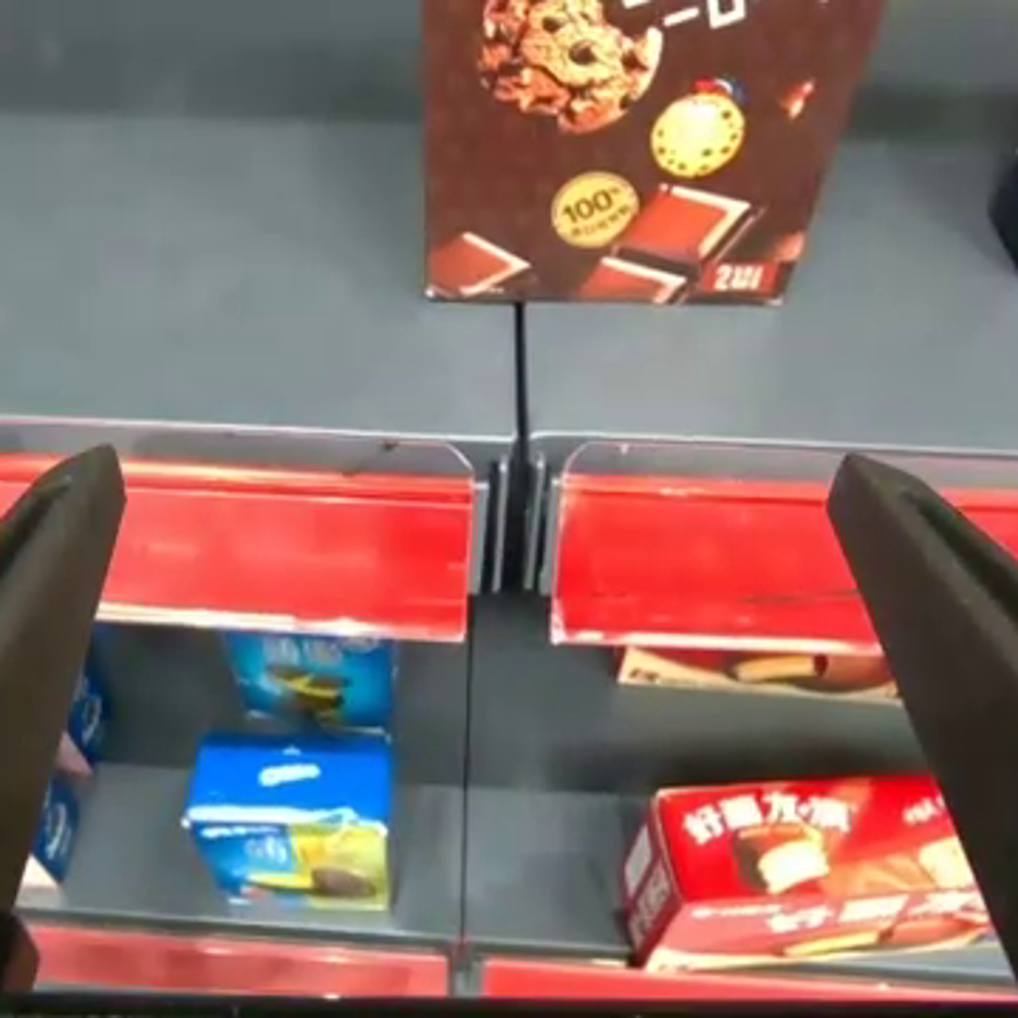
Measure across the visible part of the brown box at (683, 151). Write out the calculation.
Real size ~ 9.1 cm
Edges: (428, 151), (829, 151)
Size in pixels = 829 - 428 = 401 px
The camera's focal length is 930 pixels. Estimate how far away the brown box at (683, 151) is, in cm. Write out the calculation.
Distance = focal length * real size / size in pixels = 930 * 9.1 / 401 = 21.1 cm
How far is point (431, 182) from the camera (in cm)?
21.8
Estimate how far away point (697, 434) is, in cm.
21.3
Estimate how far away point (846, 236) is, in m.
0.26
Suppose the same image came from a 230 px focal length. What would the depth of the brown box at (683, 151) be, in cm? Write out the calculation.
Distance = focal length * real size / size in pixels = 230 * 9.1 / 401 = 5.2 cm
